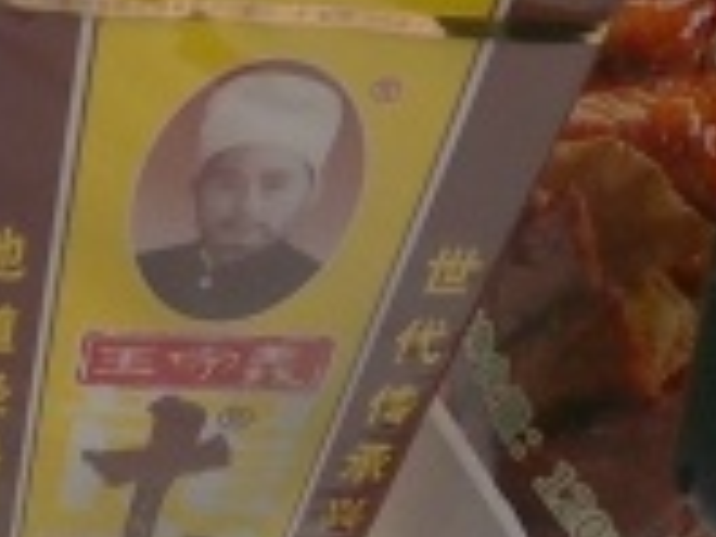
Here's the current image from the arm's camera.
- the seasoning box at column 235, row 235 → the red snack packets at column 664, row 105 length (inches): 2.7
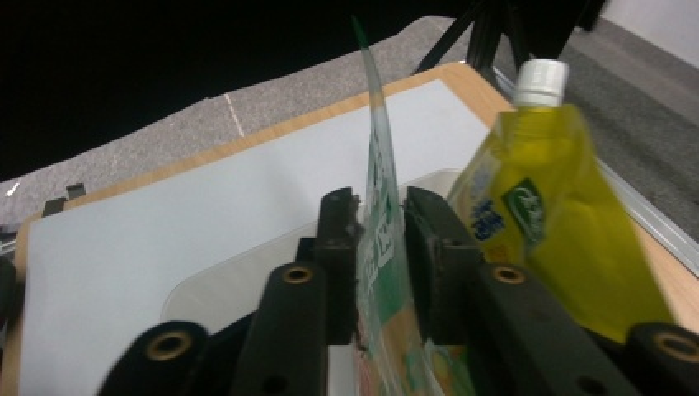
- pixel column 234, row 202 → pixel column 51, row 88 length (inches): 37.4
